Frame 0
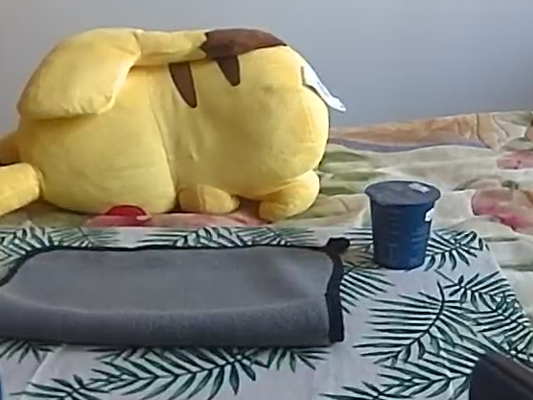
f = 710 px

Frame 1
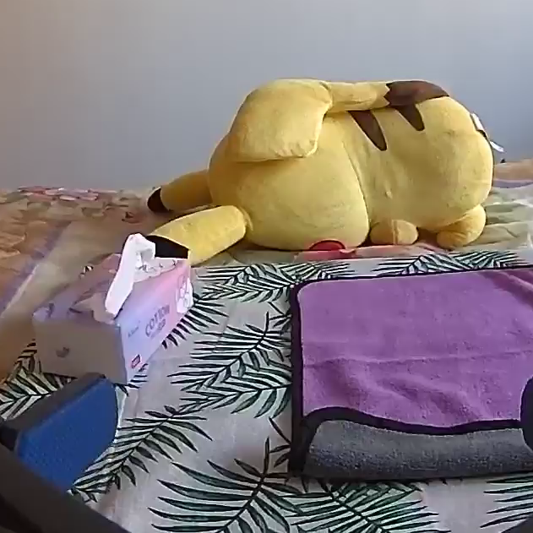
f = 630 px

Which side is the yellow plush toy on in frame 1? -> Right
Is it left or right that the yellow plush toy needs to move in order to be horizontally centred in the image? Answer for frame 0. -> Right
